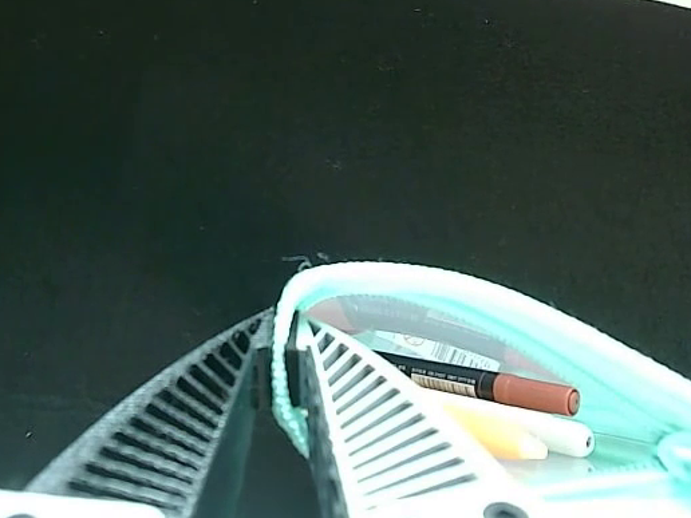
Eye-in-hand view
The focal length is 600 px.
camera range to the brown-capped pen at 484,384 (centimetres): 17
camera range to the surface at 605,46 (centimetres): 31
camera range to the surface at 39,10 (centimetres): 28
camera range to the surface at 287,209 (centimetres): 29
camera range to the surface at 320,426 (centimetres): 11
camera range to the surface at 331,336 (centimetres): 13
